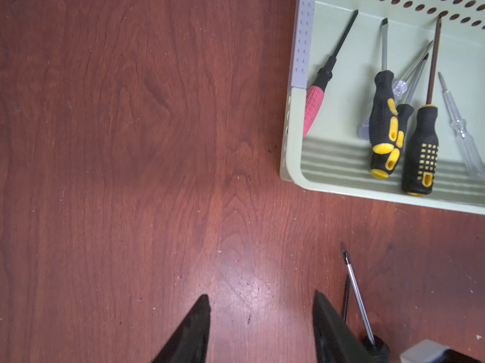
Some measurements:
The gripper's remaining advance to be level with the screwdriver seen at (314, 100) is sixteen centimetres.
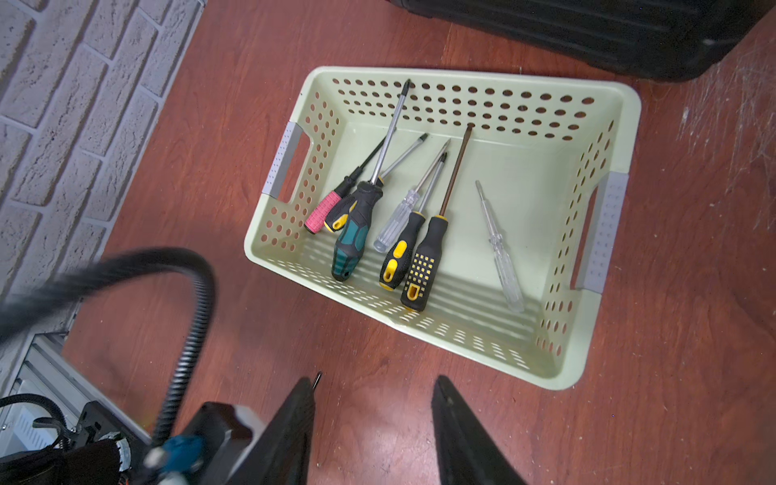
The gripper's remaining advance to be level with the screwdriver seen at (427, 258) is seventeen centimetres.
